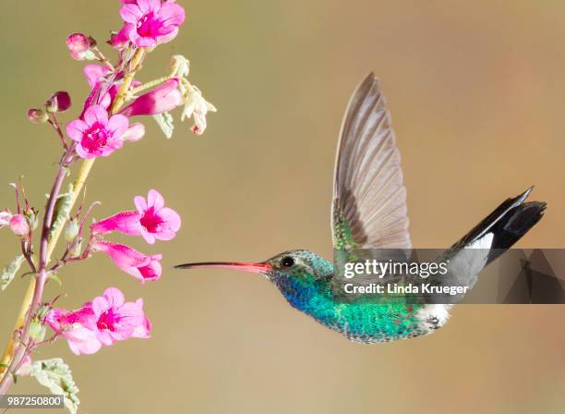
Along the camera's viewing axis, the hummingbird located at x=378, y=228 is 236 mm out.
